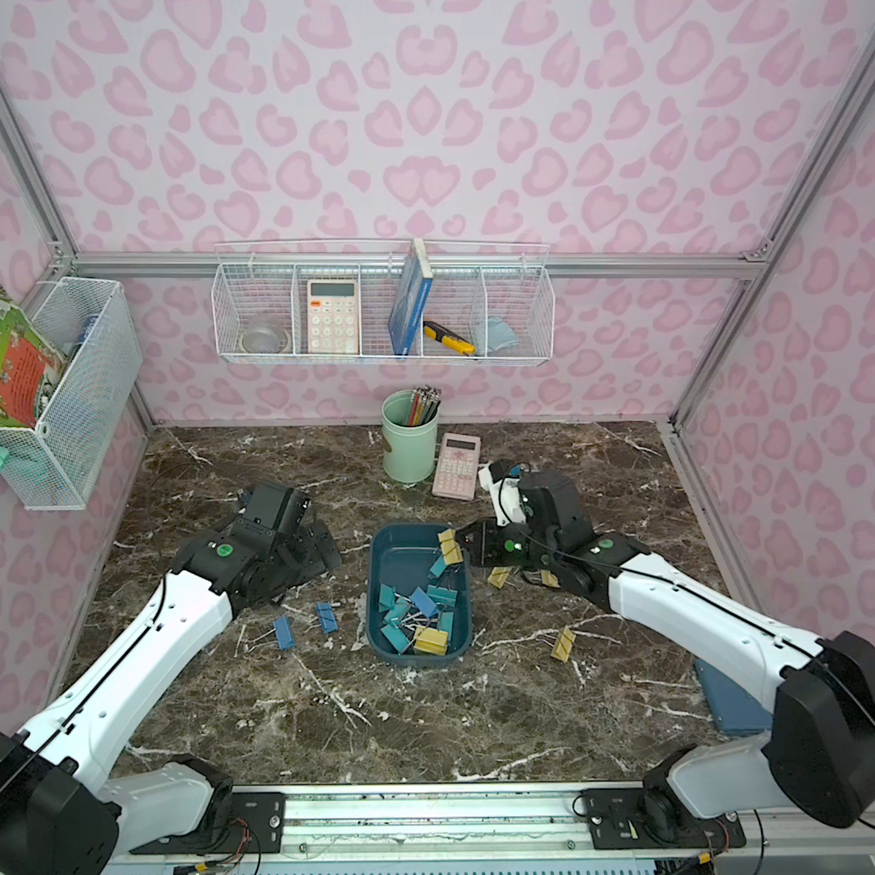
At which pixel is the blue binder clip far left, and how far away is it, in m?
(285, 625), 0.921 m
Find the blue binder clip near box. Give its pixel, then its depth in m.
(325, 611), 0.940 m
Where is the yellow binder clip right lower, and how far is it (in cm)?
(563, 645), 89.2 cm
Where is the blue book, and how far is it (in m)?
(411, 299), 0.887 m
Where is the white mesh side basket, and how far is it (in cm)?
(55, 463), 74.2 cm
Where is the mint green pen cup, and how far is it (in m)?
(411, 456), 1.114 m
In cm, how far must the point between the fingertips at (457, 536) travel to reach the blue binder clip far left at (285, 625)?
32.5
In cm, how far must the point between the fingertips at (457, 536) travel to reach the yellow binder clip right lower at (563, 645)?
25.7
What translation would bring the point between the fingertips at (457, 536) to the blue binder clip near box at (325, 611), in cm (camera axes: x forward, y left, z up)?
9.4, 21.0, -13.8
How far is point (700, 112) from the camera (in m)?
0.82
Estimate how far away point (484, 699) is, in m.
0.86
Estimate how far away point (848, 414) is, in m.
0.84
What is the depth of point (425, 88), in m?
0.80
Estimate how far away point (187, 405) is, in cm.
123.7
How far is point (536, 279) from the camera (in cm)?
96.8
